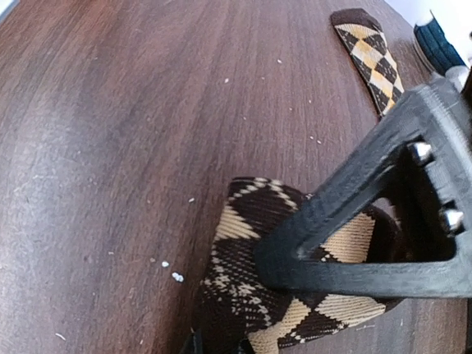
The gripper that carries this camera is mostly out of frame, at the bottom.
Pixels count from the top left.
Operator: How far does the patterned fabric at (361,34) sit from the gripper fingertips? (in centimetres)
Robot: ~26.4 cm
